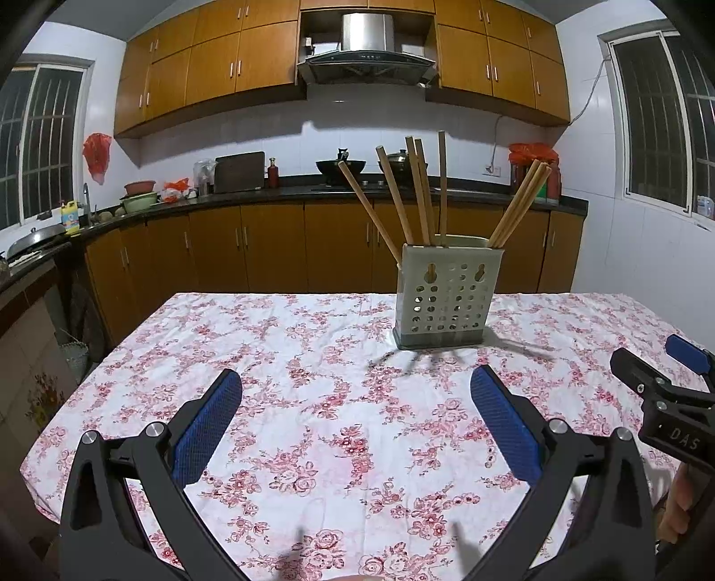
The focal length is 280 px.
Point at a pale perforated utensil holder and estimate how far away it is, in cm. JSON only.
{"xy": [443, 299], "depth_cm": 34.4}
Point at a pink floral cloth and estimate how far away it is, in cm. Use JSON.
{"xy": [358, 456], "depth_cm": 21.3}
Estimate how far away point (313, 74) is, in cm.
144.6
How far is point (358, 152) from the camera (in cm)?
186.1
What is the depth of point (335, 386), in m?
0.302
